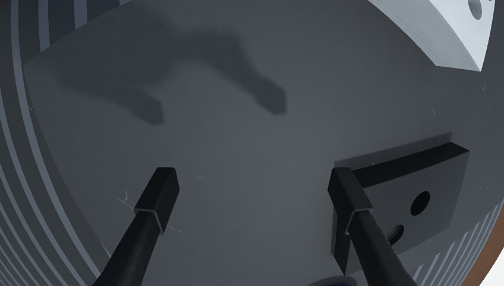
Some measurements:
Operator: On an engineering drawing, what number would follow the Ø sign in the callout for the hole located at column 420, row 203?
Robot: roughly 2.4 centimetres
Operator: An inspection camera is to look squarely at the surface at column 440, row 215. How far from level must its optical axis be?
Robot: roughly 90 degrees
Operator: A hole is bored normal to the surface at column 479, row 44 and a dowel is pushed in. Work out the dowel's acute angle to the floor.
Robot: roughly 90 degrees
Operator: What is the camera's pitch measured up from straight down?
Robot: roughly 20 degrees
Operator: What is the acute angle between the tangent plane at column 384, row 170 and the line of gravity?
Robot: roughly 0 degrees
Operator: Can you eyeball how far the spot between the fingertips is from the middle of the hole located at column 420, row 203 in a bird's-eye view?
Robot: roughly 15.4 centimetres
